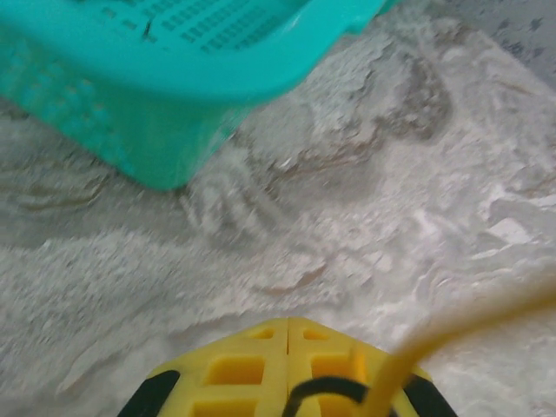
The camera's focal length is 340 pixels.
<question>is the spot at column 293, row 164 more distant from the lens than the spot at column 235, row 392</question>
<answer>yep</answer>
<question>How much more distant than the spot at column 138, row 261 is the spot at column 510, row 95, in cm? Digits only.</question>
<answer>17.5</answer>
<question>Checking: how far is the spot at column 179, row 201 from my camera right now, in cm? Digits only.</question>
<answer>16.6</answer>
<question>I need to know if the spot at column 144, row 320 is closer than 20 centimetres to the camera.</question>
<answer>yep</answer>
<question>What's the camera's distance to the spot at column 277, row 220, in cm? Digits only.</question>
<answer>17.8</answer>
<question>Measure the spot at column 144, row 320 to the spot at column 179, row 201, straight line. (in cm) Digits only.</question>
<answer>5.7</answer>
